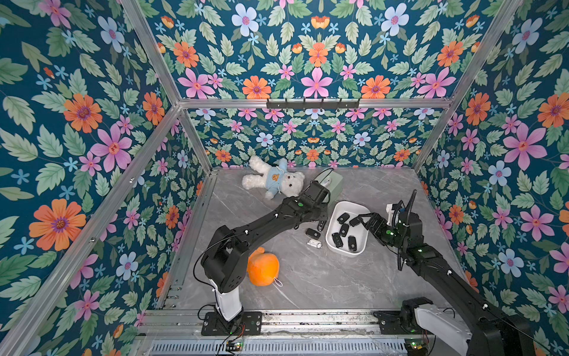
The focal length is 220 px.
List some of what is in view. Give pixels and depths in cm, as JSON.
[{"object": "white key fob with tag", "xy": [313, 242], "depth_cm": 93.7}, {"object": "black key near box", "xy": [337, 238], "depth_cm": 94.1}]
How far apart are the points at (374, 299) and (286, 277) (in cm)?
33.9
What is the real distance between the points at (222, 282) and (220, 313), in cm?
22.1
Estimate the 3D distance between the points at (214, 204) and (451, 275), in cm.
98.4
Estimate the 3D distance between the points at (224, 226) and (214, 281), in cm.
12.3
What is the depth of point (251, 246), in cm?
48.4
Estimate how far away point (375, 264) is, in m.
0.890
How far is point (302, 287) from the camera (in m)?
0.832
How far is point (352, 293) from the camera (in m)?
0.820
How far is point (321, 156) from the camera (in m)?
1.204
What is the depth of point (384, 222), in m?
0.742
